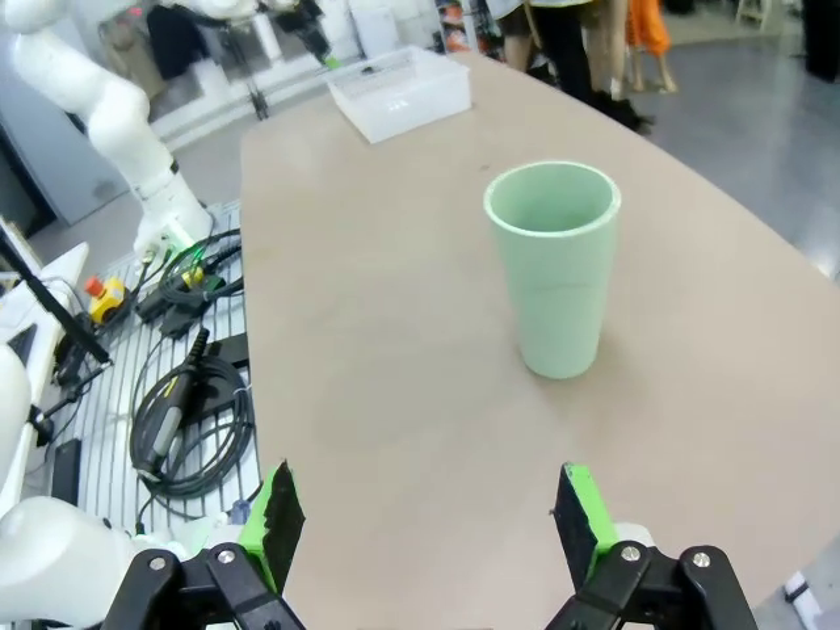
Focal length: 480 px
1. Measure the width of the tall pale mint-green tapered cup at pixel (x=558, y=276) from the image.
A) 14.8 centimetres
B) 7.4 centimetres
B
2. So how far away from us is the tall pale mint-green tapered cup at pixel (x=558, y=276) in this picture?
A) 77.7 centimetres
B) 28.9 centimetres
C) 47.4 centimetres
B
